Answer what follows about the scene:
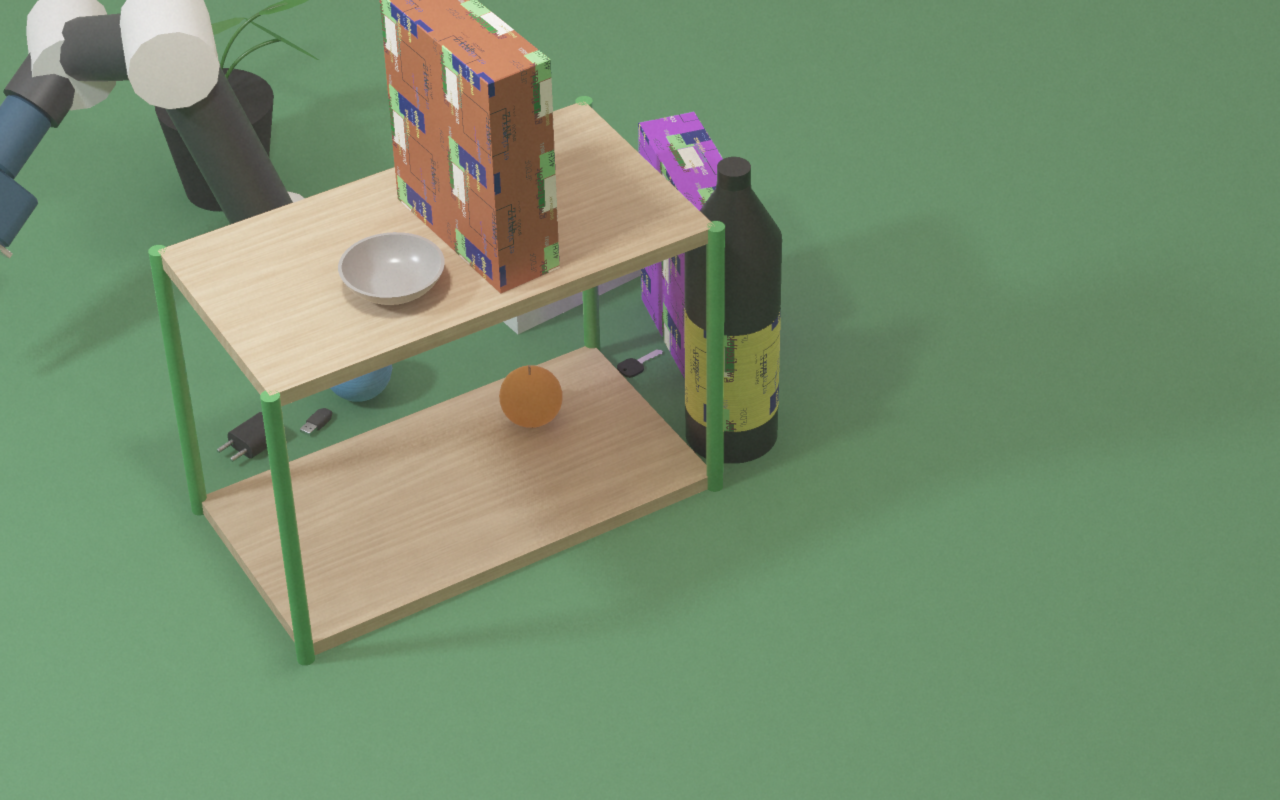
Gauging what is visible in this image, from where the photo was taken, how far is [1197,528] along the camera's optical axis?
8.090 feet

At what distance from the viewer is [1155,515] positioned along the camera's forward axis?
2.480 metres

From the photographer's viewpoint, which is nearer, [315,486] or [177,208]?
[315,486]

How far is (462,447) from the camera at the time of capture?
254.3cm

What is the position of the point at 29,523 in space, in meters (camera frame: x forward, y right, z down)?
(2.494, -0.563, 0.114)

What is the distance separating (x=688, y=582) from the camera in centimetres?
242.3

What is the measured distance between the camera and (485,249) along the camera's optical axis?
2245 millimetres

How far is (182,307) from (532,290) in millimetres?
603

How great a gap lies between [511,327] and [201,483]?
381mm

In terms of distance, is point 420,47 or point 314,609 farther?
point 314,609

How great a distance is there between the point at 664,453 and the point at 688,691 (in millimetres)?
291

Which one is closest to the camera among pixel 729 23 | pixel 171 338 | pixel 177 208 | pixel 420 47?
pixel 420 47

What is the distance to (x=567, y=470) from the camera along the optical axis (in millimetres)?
2516

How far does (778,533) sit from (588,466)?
0.191m

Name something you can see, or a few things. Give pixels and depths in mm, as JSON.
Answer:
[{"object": "key", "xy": [635, 365], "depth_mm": 2649}, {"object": "bottle", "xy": [740, 320], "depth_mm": 2430}]

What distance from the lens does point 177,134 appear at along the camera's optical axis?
2.782m

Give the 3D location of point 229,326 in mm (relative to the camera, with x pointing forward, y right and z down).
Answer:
(2229, -338, -61)

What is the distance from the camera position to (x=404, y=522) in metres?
2.466
